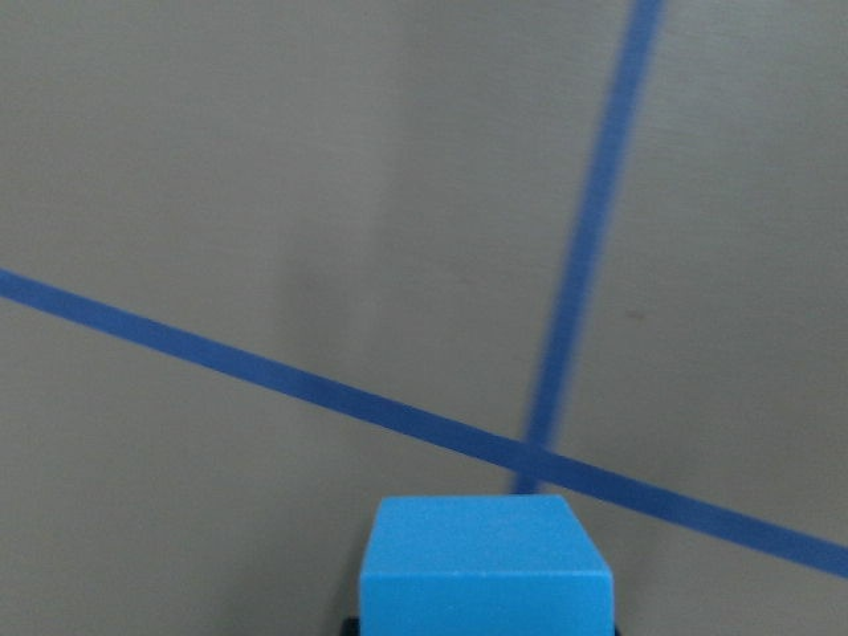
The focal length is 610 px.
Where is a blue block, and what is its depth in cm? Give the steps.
Pixel: (457, 566)
Edges: (363, 565), (606, 565)
Apparent size = 606 − 363 = 243 px
Actual size ≈ 4.7 cm
Distance from the camera = focal length × actual size ÷ apparent size = 610 × 4.7 ÷ 243 = 11.8 cm
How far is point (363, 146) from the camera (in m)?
0.212
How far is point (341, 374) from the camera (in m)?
0.213
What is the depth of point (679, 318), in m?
0.201
